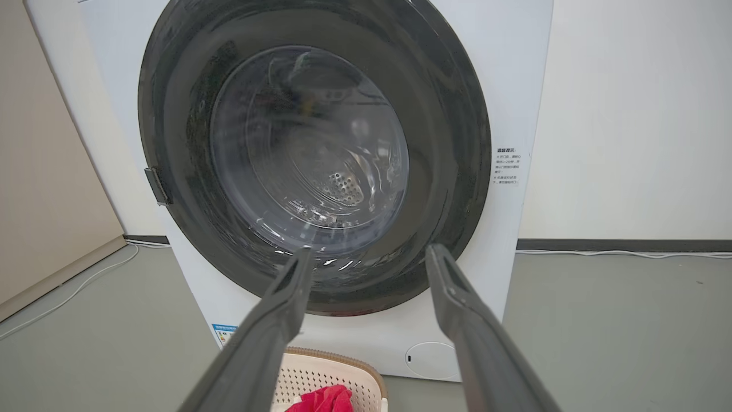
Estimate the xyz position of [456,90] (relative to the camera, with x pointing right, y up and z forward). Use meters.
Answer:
(0.097, 0.145, 0.297)

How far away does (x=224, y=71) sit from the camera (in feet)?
1.221

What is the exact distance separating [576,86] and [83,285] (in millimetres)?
1922

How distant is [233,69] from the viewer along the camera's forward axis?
369mm

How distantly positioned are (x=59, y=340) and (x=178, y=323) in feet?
1.199

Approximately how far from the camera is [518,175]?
36.3 cm

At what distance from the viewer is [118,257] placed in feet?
4.215

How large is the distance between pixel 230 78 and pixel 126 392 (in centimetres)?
74.9

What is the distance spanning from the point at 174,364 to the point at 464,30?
91.5 centimetres

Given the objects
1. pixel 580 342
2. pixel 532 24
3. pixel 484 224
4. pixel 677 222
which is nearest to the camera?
pixel 532 24

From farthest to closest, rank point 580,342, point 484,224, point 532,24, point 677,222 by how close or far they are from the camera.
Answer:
point 677,222, point 580,342, point 484,224, point 532,24

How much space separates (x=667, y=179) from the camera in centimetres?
93.3

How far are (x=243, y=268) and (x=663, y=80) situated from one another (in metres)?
1.272

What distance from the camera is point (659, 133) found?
34.18 inches

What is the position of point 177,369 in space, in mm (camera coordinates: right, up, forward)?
(-466, -358, 684)

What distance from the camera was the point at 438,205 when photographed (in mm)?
368

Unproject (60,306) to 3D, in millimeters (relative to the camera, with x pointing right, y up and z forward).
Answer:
(-1097, -291, 961)

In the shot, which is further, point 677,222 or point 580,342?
point 677,222

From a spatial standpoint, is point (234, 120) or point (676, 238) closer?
point (234, 120)

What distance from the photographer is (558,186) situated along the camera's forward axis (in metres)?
0.995

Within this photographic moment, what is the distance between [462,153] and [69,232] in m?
1.635

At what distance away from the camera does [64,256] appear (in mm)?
1163

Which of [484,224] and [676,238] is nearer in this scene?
[484,224]
